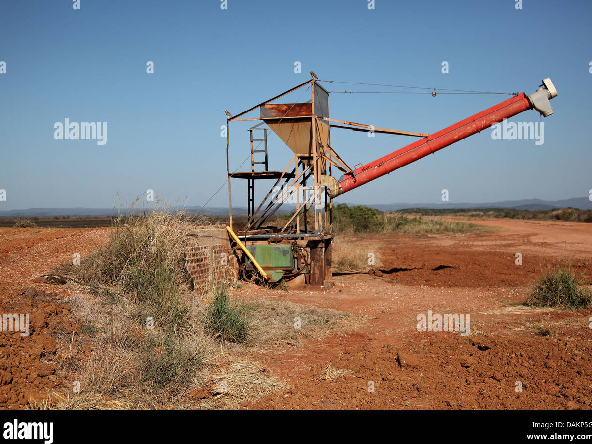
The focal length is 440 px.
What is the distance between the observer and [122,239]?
8.62 meters

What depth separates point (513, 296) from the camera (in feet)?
35.5

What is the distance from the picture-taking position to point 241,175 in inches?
513

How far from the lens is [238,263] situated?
41.8 ft

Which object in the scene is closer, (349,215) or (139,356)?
(139,356)

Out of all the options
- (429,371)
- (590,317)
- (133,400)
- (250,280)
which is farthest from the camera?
(250,280)

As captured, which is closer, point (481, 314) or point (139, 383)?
point (139, 383)

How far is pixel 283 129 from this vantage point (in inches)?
502

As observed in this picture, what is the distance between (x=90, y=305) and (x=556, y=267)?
10.5m

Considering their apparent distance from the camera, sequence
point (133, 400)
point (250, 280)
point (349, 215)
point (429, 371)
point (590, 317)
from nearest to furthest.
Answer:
1. point (133, 400)
2. point (429, 371)
3. point (590, 317)
4. point (250, 280)
5. point (349, 215)

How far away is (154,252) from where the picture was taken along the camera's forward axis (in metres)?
8.53

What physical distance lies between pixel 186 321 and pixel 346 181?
24.0 feet

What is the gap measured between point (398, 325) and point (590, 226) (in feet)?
85.5

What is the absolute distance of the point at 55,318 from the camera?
6266 mm

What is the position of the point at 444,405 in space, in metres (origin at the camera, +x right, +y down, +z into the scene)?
(1.63, 2.02, 4.88)

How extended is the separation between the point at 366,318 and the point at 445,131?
656cm

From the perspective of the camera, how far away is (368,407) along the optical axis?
4.91 m

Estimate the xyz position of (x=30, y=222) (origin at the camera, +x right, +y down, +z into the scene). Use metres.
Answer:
(-12.96, 0.03, 21.77)

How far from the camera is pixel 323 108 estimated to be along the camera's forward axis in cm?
1298

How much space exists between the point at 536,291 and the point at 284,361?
5969 mm

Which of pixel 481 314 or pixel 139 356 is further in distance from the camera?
pixel 481 314

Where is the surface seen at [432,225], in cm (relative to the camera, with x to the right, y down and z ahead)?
(975, 26, 3178)
